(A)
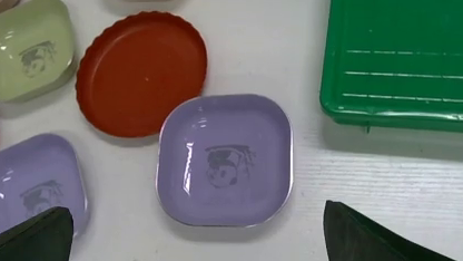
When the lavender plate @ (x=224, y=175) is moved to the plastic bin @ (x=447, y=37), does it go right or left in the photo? right
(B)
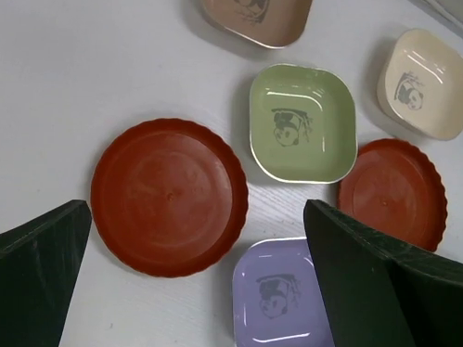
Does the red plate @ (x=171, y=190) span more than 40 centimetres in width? No
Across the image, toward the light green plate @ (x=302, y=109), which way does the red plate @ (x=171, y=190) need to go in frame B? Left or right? right
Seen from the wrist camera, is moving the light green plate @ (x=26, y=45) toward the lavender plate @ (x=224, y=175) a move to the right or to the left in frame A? right
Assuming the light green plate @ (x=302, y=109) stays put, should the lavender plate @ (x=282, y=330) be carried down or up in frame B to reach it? up
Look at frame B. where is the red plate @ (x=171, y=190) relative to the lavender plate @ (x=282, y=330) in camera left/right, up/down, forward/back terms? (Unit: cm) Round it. left 13, up 16, back 1
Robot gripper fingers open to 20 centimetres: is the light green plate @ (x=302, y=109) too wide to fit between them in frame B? No
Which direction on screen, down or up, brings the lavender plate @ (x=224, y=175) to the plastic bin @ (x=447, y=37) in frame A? up
